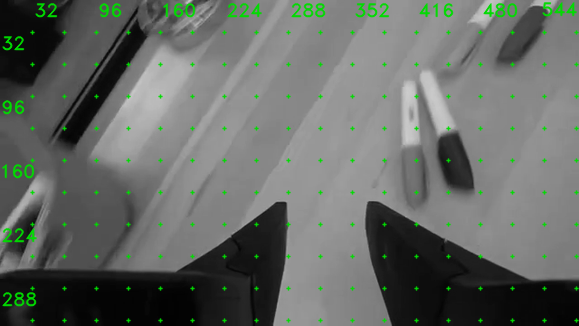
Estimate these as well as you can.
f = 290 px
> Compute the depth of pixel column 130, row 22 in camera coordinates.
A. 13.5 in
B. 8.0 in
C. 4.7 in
A
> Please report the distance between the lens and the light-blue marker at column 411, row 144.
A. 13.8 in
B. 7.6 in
B
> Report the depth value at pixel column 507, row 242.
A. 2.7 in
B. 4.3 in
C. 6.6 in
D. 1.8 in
C
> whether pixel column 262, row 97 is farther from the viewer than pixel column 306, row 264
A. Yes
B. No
A
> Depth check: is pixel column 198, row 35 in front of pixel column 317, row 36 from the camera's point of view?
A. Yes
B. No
B
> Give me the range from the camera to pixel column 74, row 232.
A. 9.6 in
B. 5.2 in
A
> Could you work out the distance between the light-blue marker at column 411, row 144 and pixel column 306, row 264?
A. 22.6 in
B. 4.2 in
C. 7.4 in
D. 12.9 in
B
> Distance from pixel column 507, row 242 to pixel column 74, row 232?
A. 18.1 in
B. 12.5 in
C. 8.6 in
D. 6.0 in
B
